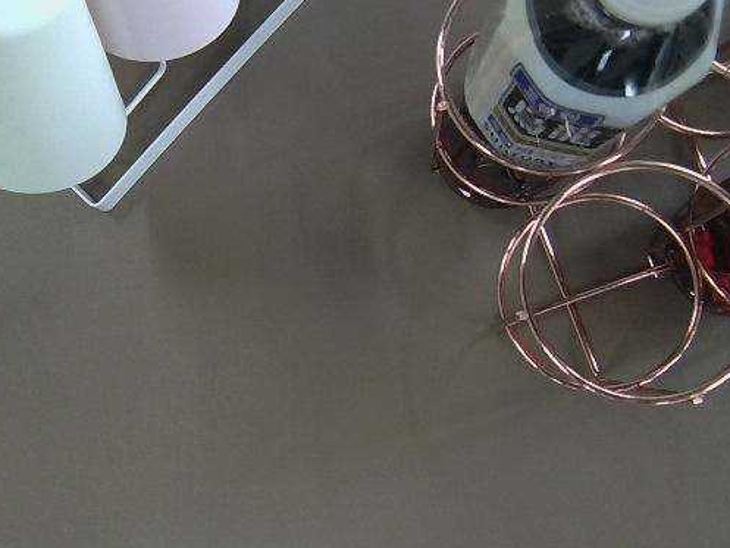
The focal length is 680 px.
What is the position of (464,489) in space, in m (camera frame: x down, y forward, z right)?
(0.111, 0.351, 0.051)

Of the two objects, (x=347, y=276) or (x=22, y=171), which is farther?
(x=347, y=276)

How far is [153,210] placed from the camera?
0.376 meters

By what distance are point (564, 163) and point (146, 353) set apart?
0.779 feet

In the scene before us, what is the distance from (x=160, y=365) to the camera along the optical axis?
367 mm

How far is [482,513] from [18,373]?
0.860 ft

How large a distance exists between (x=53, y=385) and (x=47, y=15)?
220 mm

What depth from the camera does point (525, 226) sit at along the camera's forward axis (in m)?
0.357

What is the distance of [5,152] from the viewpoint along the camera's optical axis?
25.1 cm

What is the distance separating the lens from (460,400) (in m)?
0.355

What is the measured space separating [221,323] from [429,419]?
0.401ft

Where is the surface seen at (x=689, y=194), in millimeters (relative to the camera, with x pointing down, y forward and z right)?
(-41, 358, 166)

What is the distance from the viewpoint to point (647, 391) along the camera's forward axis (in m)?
0.347

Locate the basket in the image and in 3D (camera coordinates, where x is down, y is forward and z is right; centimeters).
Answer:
(636, 282), at (0.5, 35.5, 13.8)

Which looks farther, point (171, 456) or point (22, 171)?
point (171, 456)

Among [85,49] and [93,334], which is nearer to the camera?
[85,49]

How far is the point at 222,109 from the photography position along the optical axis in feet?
1.245

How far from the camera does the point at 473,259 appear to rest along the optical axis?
0.363 m
